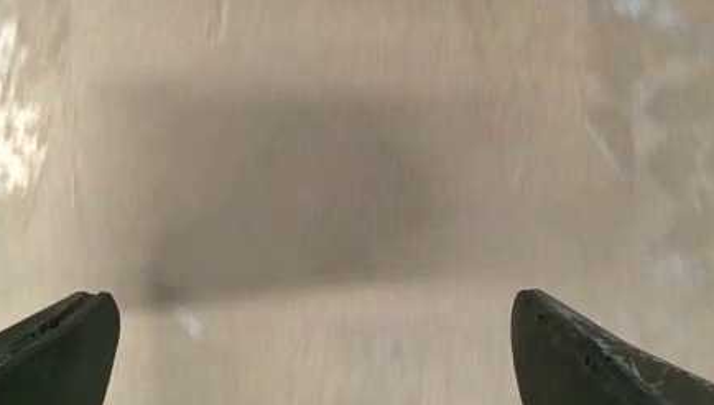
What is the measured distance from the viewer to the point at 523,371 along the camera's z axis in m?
0.140

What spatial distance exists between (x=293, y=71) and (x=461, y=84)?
0.041 meters

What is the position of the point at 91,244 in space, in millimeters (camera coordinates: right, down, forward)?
(-64, 10, 169)

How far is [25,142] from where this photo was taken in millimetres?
162

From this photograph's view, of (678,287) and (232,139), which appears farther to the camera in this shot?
(678,287)

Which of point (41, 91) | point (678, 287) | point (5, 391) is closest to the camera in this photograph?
point (5, 391)

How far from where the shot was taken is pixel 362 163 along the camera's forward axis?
6.85 inches

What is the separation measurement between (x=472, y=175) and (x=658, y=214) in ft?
0.172

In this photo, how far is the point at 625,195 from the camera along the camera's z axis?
18.5cm

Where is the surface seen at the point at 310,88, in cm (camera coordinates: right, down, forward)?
(-1.1, -2.7, 16.9)

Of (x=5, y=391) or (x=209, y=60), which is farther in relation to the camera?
(x=209, y=60)

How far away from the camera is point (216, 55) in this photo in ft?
0.538

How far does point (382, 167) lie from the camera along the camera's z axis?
0.175m

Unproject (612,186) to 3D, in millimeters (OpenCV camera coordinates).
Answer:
(66, -4, 184)

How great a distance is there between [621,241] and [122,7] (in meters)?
0.138

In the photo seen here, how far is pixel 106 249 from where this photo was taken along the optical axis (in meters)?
0.170

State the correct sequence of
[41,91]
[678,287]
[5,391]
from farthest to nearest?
[678,287], [41,91], [5,391]

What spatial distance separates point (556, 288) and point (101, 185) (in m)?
0.118

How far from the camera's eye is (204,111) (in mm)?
166

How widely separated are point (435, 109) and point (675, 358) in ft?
0.322

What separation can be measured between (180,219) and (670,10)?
0.133 m

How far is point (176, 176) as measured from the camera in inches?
6.62

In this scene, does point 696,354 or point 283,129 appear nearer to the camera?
point 283,129
